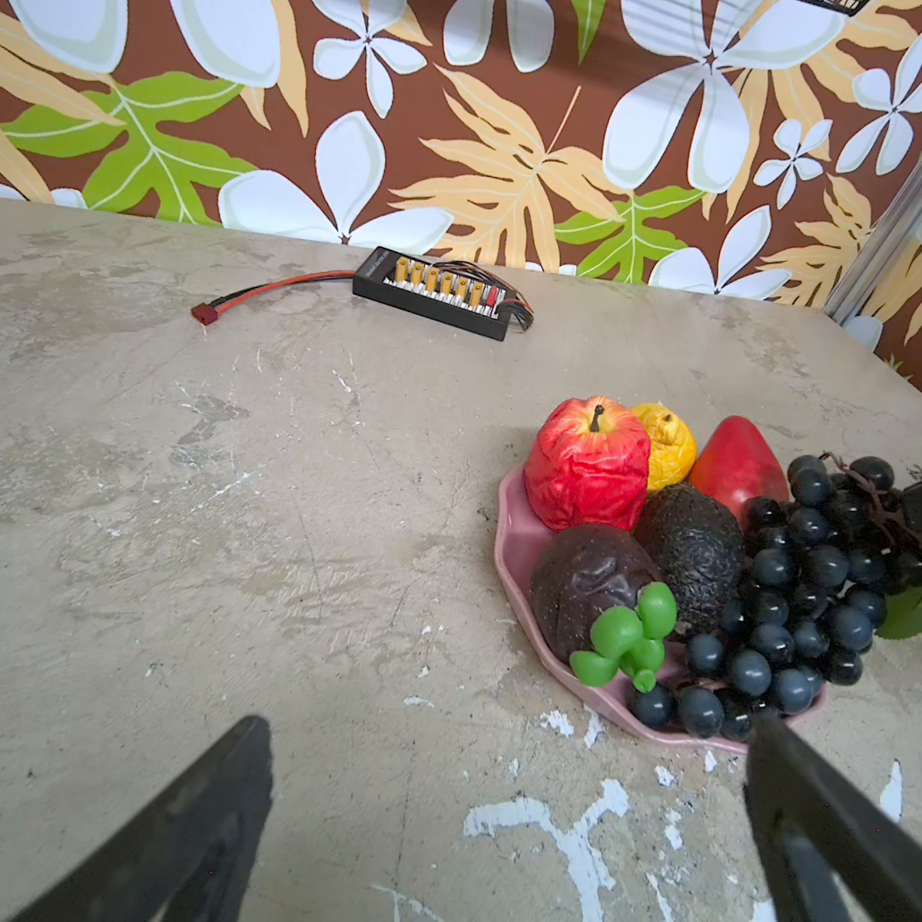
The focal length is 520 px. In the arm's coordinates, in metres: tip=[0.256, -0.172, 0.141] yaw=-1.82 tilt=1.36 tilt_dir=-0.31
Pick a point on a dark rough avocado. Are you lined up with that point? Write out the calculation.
Dark rough avocado: at (689, 532)
Going straight down, the gripper lands at: (407, 921)
Offset right in the image: about 0.111 m
Offset up in the image: about 0.133 m
Image right, in the arm's axes = (cos(yaw), sin(yaw)) = (cos(-1.82), sin(-1.82)) = (-0.247, -0.969)
Image up, in the arm's axes = (-sin(yaw), cos(yaw)) = (0.969, -0.247)
Move = offset right * image right + offset up * image up = 0.111 * (-0.247, -0.969) + 0.133 * (0.969, -0.247) = (0.101, -0.140) m
Target = tip + move = (0.256, -0.172) + (0.101, -0.140) = (0.357, -0.312) m
Distance to move = sqrt(0.101^2 + (-0.140)^2) = 0.173 m
Lined up (within 0.02 m)? 0.173 >= 0.02, so no
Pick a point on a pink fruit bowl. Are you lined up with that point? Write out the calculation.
Pink fruit bowl: at (525, 535)
Going straight down, the gripper lands at: (407, 921)
Offset right in the image: about 0.041 m
Offset up in the image: about 0.156 m
Image right, in the arm's axes = (cos(yaw), sin(yaw)) = (cos(-1.82), sin(-1.82)) = (-0.247, -0.969)
Image up, in the arm's axes = (-sin(yaw), cos(yaw)) = (0.969, -0.247)
Move = offset right * image right + offset up * image up = 0.041 * (-0.247, -0.969) + 0.156 * (0.969, -0.247) = (0.141, -0.078) m
Target = tip + move = (0.256, -0.172) + (0.141, -0.078) = (0.397, -0.250) m
Distance to move = sqrt(0.141^2 + (-0.078)^2) = 0.161 m
Lined up (within 0.02 m)? 0.161 >= 0.02, so no
